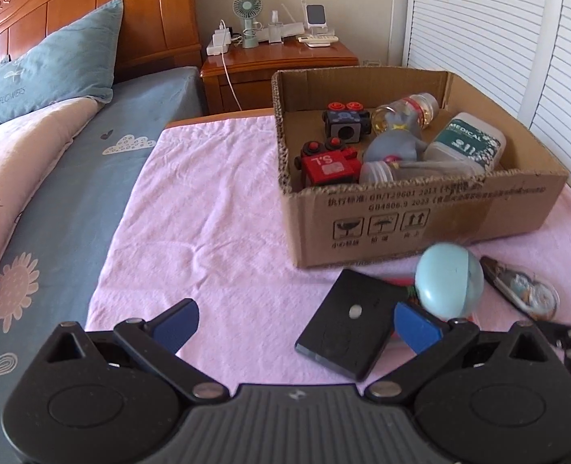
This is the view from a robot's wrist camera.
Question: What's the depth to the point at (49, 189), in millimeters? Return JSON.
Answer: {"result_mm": 471}

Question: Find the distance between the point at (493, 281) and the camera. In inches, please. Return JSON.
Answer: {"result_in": 8}

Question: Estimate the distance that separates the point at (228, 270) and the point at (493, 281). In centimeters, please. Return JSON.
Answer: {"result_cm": 21}

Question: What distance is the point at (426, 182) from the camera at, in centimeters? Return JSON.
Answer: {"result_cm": 17}

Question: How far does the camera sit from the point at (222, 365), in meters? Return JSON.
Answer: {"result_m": 0.18}

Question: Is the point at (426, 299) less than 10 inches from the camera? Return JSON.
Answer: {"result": true}

